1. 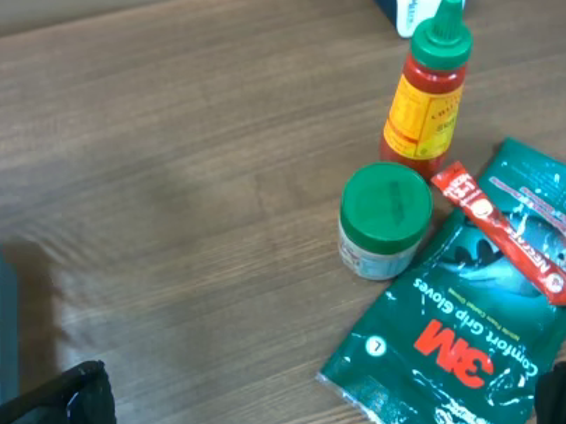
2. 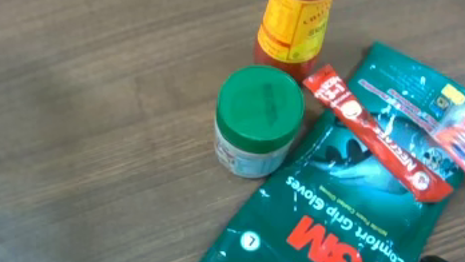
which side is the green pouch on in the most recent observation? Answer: right
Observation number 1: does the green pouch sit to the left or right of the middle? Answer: right
